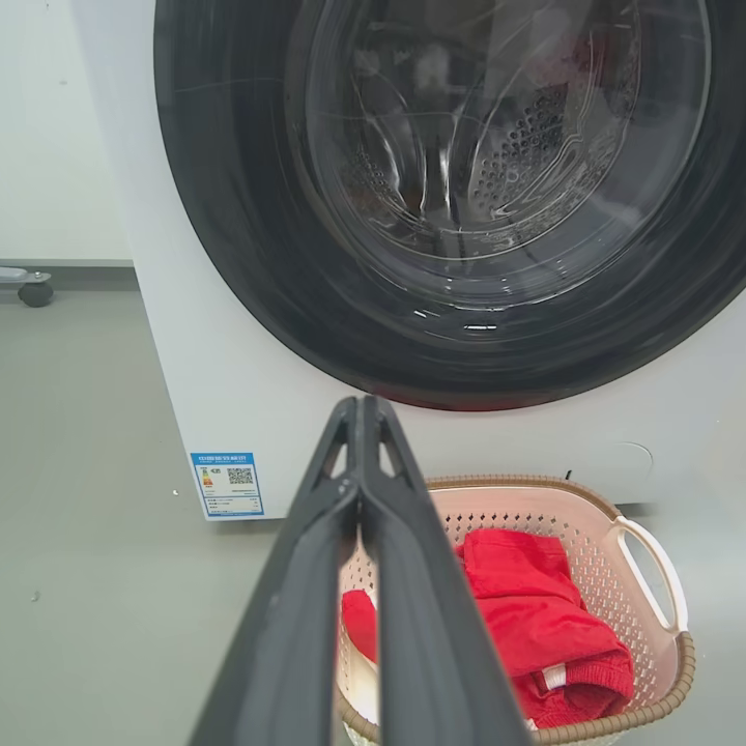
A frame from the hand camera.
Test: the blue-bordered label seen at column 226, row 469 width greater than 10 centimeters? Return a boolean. False
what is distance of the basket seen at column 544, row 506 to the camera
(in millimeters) About 506 millimeters
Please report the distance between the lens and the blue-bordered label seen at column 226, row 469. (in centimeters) About 56.4 centimeters
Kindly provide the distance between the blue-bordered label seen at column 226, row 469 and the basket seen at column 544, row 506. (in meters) About 0.339 meters
